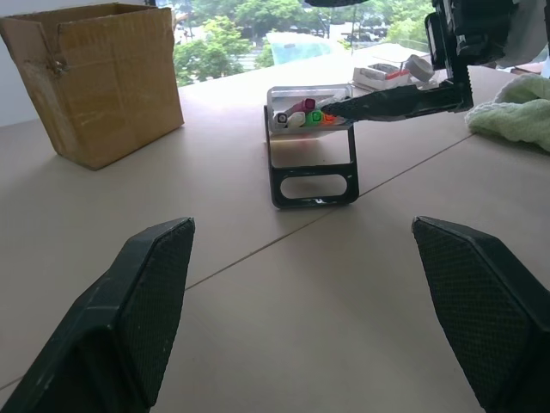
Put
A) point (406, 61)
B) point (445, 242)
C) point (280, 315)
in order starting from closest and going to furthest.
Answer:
point (445, 242), point (280, 315), point (406, 61)

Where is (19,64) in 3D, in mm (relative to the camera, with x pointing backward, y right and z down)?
(-310, -237, -134)

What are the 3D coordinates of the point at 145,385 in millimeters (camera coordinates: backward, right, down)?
(-65, -25, 34)

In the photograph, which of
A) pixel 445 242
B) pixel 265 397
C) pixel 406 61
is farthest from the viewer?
pixel 406 61

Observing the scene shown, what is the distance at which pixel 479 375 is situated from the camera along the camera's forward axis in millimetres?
70

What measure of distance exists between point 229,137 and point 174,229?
13.66 inches

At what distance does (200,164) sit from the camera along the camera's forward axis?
0.36 meters

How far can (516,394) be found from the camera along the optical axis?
6.2 centimetres

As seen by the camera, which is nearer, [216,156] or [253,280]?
[253,280]

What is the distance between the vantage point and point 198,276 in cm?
23.2

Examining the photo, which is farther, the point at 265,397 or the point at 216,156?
the point at 216,156

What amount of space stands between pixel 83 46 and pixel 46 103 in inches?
2.77

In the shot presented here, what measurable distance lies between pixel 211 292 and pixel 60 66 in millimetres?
239

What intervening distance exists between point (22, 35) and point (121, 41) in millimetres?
79

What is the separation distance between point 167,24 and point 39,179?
0.691 feet

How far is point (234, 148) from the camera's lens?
0.39m

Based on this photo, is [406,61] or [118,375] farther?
[406,61]

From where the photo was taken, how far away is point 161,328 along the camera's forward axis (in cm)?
7.3

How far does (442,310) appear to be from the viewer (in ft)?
0.28

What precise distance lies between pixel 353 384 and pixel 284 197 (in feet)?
0.51

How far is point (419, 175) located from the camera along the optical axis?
13.31 inches

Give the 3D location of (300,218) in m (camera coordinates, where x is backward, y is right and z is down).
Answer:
(-0.285, 0.021, 0.007)

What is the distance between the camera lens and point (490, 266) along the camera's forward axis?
0.221 ft
